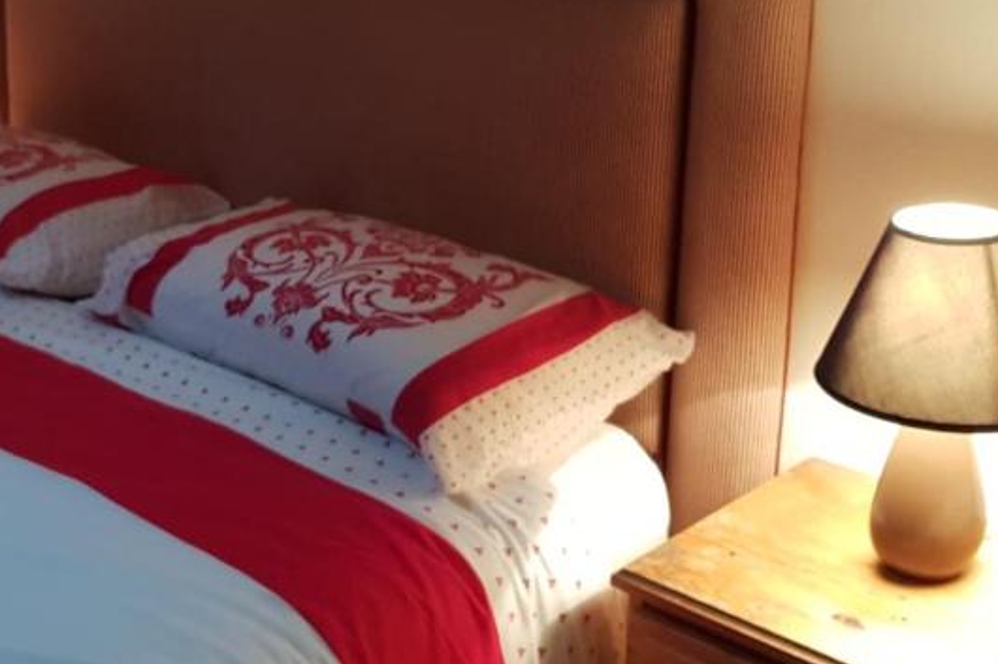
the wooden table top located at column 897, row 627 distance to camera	182.9 cm
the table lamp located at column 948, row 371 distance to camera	178.2 cm
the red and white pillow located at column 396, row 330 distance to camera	208.6 cm
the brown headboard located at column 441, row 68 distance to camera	235.3 cm
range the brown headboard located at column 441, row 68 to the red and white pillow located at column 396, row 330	39.2 cm
